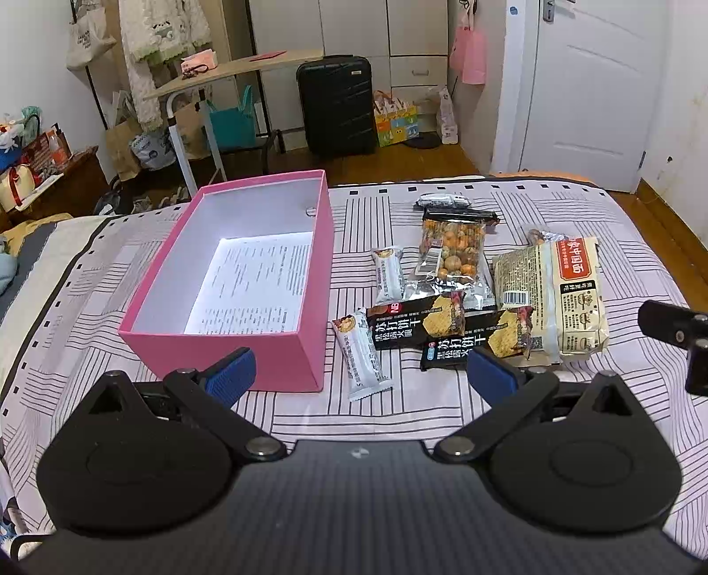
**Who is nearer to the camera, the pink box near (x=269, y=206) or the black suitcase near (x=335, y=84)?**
The pink box.

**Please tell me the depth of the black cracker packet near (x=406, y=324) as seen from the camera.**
14 inches.

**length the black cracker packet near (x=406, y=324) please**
4 inches.

